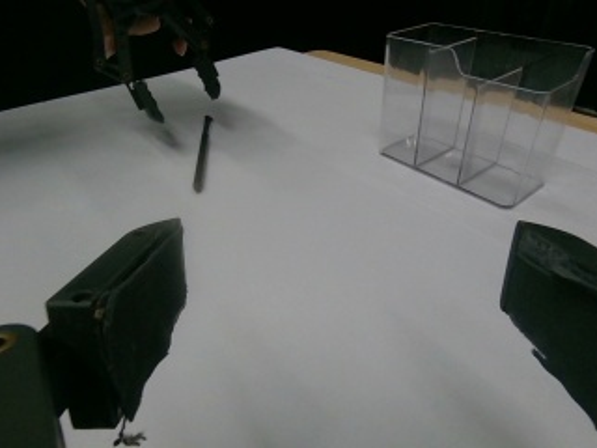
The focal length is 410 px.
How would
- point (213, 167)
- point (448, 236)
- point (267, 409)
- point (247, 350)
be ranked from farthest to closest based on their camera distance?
1. point (213, 167)
2. point (448, 236)
3. point (247, 350)
4. point (267, 409)

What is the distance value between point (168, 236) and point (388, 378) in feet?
0.461

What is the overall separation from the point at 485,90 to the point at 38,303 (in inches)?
12.12

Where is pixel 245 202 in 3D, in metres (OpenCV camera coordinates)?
(-0.041, -0.016, 0.313)

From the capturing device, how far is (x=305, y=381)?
0.621 feet

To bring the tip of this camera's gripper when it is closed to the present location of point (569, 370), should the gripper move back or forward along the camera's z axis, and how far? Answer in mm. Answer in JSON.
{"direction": "back", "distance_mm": 40}

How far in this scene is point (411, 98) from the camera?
313 millimetres

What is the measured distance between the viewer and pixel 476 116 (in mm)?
275

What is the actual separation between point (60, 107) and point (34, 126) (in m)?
0.056

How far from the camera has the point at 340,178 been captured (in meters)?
0.336

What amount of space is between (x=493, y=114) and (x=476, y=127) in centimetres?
1.5

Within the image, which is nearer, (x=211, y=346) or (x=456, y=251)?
(x=211, y=346)

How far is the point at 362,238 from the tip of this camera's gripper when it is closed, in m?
0.163

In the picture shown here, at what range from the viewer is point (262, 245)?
271mm

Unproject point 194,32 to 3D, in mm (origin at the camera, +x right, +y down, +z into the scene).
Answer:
(-91, -168, 355)

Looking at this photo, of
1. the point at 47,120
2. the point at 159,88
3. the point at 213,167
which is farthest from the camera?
the point at 159,88

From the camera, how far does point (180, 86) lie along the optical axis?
548 mm

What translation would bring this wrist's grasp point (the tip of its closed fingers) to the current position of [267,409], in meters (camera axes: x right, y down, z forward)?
(-0.024, 0.076, 0.067)

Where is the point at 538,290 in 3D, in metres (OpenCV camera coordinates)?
(0.048, 0.013, 0.080)

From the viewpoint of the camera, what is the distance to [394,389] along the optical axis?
0.601 ft

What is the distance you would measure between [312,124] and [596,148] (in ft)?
0.869

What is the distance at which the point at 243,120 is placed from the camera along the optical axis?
0.444 metres

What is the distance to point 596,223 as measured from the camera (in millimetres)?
273

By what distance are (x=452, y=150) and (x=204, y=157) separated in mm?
212

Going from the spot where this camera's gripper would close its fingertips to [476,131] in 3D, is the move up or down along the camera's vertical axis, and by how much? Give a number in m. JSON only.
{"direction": "up", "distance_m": 0.071}

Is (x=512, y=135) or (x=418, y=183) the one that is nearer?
(x=512, y=135)

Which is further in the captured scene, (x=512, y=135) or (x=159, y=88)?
(x=159, y=88)
